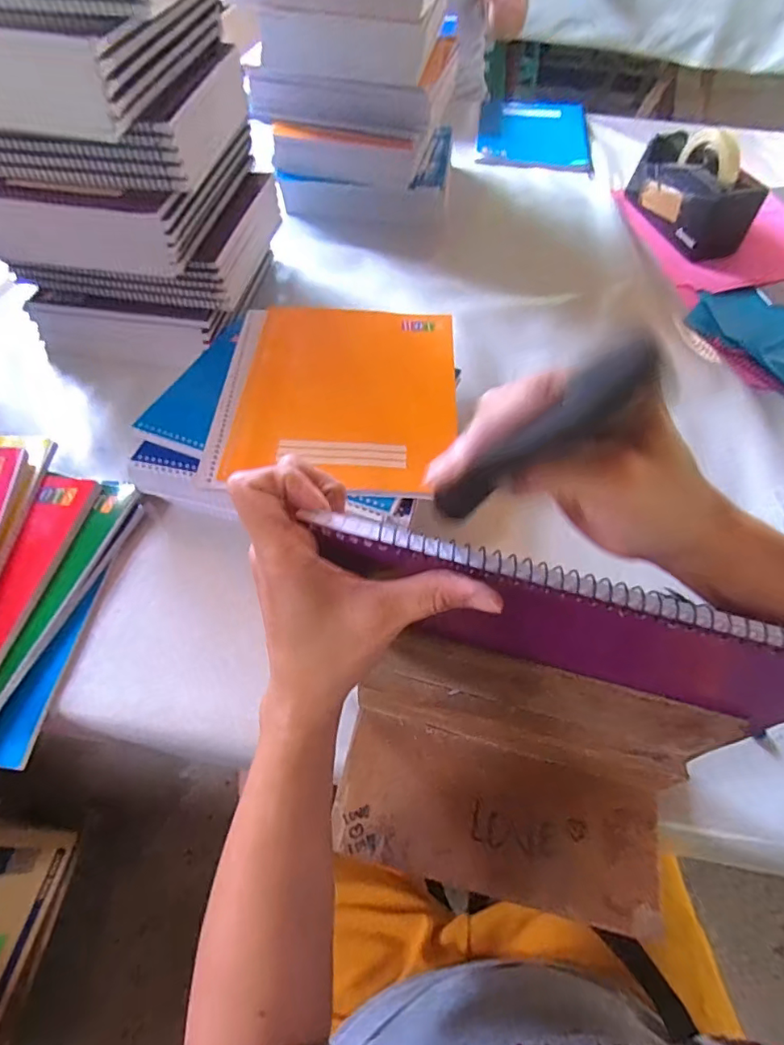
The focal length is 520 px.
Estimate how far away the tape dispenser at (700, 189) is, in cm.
75.2
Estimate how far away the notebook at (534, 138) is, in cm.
94.9
